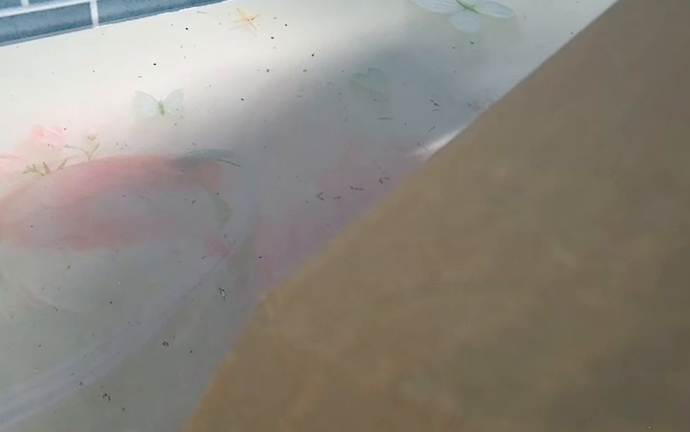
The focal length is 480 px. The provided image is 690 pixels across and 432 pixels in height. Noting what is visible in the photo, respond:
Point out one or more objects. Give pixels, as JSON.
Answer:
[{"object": "cardboard", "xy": [585, 313]}]

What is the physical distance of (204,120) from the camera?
1.234 feet

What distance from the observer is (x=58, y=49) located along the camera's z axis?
37.4 cm

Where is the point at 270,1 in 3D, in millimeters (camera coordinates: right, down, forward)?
(-82, -209, 498)

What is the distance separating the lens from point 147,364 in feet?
0.832

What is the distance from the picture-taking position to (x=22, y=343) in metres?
0.235

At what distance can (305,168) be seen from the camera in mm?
378

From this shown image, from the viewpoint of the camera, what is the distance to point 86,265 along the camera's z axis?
27.4 centimetres

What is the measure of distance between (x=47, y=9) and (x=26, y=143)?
0.541 feet

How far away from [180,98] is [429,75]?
0.790ft

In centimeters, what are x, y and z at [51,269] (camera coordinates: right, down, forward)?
(-18.5, 3.2, 26.5)

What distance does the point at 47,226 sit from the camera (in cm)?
28.0

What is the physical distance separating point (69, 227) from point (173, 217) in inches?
2.77

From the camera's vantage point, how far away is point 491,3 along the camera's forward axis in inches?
23.91

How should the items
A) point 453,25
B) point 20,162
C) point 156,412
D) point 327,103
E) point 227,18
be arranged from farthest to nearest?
point 453,25 → point 227,18 → point 327,103 → point 20,162 → point 156,412

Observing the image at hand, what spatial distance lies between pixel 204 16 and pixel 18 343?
338 millimetres

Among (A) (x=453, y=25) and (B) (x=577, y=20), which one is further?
(B) (x=577, y=20)

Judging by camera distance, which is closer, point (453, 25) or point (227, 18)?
point (227, 18)
